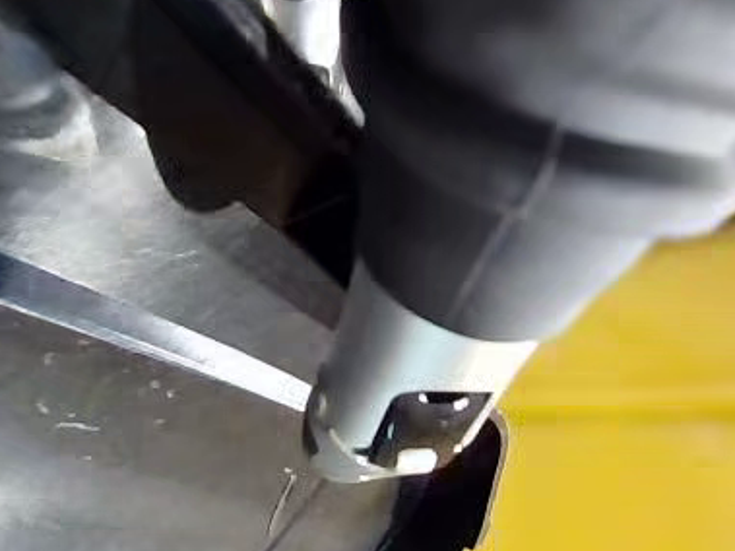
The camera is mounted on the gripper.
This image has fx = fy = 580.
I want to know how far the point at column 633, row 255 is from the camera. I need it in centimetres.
~7.2 centimetres

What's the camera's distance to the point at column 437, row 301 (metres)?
~0.078 metres

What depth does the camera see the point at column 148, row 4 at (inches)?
~3.1 inches

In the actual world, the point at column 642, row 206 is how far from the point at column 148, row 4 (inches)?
~2.7 inches

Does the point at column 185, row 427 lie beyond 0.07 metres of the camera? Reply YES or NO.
YES

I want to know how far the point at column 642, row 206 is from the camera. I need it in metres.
~0.061 metres

